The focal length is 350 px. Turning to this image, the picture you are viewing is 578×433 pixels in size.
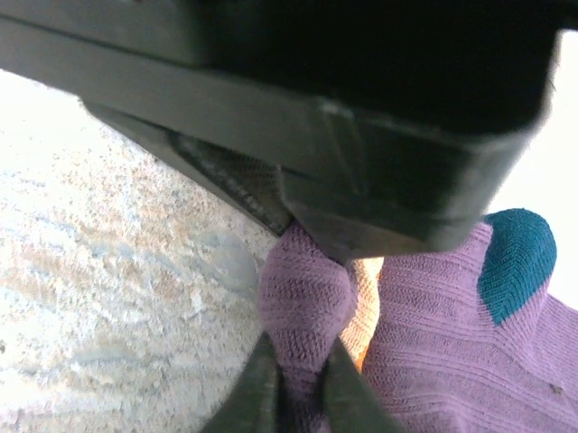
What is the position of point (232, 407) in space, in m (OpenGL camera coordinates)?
(-0.010, -0.031, -0.057)

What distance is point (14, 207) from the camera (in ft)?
0.295

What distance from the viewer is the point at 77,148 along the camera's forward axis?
0.100 metres

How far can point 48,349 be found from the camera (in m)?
0.085

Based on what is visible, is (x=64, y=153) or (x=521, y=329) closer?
(x=64, y=153)

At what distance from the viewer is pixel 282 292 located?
0.279 feet

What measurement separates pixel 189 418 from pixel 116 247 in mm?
50

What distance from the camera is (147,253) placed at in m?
0.101

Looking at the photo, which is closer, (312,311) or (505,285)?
(312,311)

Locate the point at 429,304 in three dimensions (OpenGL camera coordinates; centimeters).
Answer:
(4.9, -3.1, -12.5)

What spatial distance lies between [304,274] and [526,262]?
3.97 inches

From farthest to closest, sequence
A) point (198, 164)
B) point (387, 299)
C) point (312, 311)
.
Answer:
1. point (387, 299)
2. point (312, 311)
3. point (198, 164)

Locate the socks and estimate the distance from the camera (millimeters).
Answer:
(307, 307), 82 millimeters

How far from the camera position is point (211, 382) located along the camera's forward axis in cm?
9.8

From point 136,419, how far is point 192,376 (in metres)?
0.016

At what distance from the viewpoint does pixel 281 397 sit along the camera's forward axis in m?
0.076

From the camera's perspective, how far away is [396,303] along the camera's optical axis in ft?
0.399
